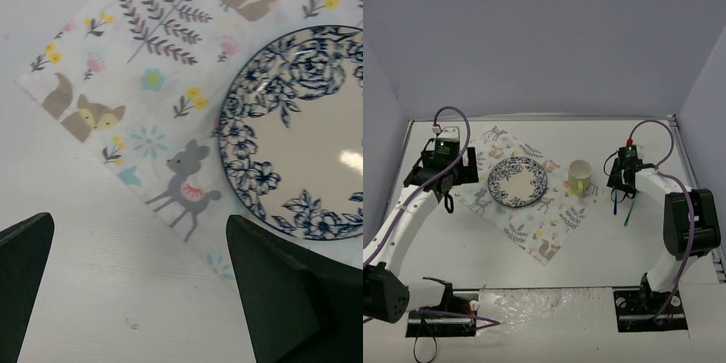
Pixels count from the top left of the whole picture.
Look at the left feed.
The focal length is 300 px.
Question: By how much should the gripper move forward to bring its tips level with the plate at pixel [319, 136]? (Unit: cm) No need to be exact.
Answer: 16 centimetres

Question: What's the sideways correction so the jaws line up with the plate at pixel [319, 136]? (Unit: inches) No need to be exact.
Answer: 7 inches to the right

